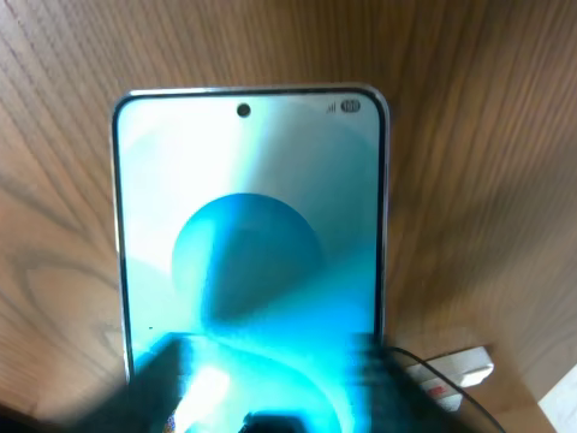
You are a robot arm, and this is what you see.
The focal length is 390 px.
Q: What's the sideways correction so the jaws line up with the phone seen at <250, 166>? (Unit: mm)
A: Left by 4 millimetres
Q: Determine if the end effector, advanced 34 millimetres along its pointing direction, would still be short of the phone seen at <250, 166>. Write 1 for yes and 0 for no.
A: 0
Q: Which direction, up or down in its own view, must the hand go to point right at the phone seen at <250, 166>?
A: Up
